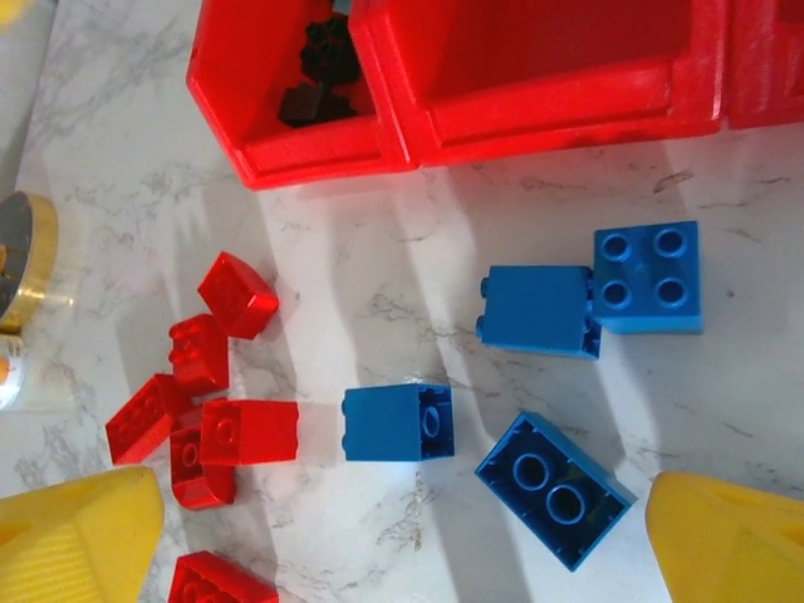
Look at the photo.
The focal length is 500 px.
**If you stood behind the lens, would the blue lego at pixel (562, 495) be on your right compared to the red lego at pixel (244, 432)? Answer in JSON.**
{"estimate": "yes"}

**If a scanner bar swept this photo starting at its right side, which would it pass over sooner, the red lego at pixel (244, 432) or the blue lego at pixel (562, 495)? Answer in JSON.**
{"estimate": "the blue lego"}

